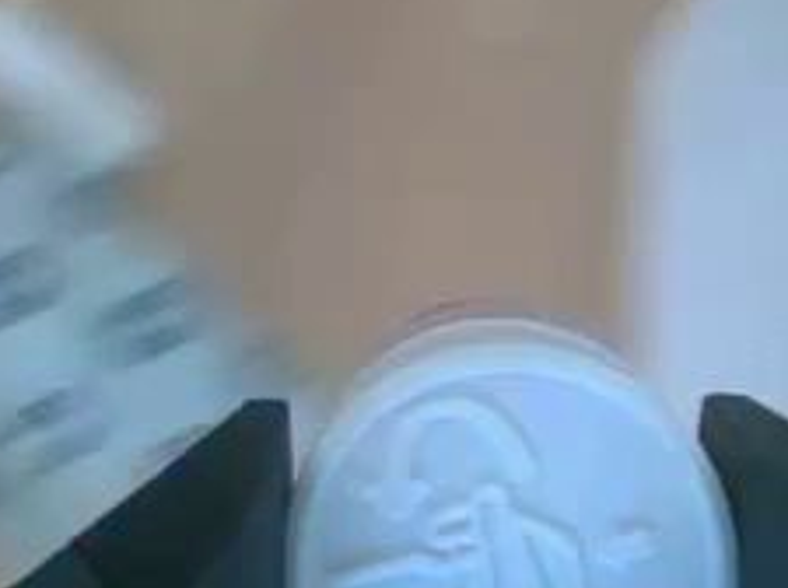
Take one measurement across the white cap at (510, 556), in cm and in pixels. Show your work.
Actual size: about 3.4 cm
Edges: (292, 556), (733, 556)
Apparent size = 733 - 292 = 441 px
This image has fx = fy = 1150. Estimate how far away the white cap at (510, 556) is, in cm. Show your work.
Distance = focal length * actual size / apparent size = 1150 * 3.4 / 441 = 8.9 cm
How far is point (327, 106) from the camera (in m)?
0.448
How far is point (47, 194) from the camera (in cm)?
38.2
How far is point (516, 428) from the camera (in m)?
0.089
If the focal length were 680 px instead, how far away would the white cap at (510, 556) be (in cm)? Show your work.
Distance = focal length * actual size / apparent size = 680 * 3.4 / 441 = 5.2 cm
